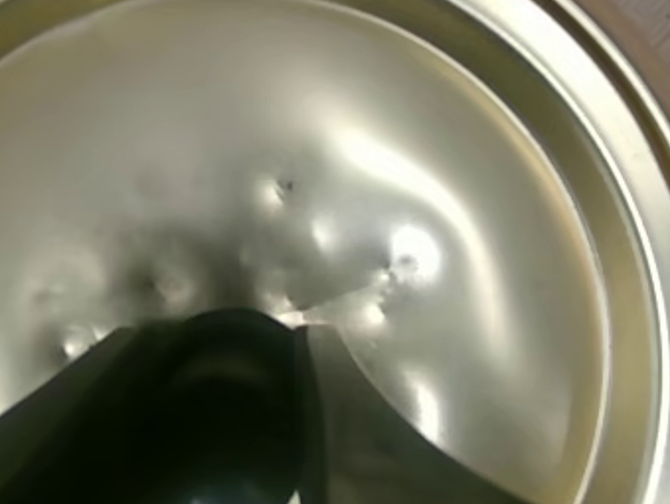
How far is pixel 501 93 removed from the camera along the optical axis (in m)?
0.14

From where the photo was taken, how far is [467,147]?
142mm

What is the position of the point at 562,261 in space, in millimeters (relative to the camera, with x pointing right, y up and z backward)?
(42, -2, -145)

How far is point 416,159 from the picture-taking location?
143mm

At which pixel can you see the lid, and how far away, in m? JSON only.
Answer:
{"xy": [265, 182], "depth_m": 0.143}

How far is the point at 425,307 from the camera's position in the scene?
0.487ft

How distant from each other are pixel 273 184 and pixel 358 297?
2.7cm

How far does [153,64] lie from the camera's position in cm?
13.6

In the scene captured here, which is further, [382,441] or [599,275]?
[599,275]

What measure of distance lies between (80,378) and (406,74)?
7.7 centimetres

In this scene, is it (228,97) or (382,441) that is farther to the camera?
(228,97)

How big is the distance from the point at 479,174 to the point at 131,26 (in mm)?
69

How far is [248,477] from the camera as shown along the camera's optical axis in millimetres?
118

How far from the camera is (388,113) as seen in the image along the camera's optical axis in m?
0.14

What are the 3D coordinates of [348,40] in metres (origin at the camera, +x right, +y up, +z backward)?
(0.003, 0.039, -0.138)

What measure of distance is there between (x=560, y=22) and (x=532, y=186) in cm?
3.0

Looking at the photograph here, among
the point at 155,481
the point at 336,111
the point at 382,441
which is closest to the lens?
the point at 382,441

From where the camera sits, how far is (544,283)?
0.15 m
